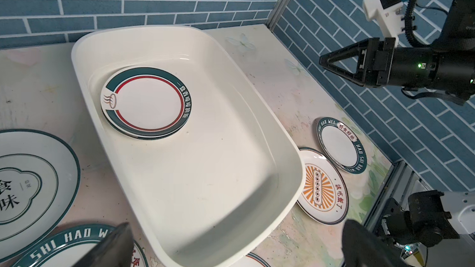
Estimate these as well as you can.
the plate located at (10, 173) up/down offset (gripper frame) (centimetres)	down: 14.0
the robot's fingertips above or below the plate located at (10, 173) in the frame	below
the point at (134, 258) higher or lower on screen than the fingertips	lower
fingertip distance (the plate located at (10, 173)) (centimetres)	41.3
